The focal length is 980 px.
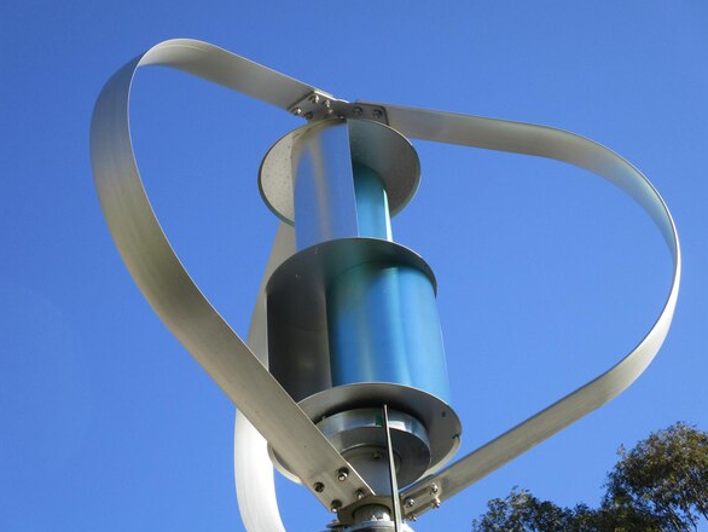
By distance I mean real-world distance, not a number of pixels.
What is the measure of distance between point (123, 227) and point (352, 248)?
1734mm

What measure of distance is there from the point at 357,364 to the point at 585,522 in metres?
15.9

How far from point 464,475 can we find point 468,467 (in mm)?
50

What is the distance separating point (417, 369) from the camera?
16.9ft

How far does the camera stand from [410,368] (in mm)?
5124

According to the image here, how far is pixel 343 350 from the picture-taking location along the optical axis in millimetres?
5300

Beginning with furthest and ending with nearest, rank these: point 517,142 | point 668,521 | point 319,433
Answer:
point 668,521 → point 517,142 → point 319,433

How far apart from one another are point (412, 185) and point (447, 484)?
2550 millimetres

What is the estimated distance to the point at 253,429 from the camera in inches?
273

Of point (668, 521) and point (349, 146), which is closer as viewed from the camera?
point (349, 146)

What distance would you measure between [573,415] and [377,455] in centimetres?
104

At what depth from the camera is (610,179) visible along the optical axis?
21.2 feet

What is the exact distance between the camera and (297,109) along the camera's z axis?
671 cm

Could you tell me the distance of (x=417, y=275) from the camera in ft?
18.6

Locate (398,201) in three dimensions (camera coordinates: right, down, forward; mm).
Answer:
(312, -457, 6934)

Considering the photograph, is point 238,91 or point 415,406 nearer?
point 415,406

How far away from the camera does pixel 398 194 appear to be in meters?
6.88

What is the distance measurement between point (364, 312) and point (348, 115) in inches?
73.0

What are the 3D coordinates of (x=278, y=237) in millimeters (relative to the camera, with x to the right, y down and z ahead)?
(-564, -212, 7322)

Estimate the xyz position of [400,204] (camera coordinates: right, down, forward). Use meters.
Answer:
(0.33, -0.43, 6.93)

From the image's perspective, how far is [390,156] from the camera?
668cm

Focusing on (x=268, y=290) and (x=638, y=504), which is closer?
(x=268, y=290)

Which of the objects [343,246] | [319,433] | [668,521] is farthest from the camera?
[668,521]
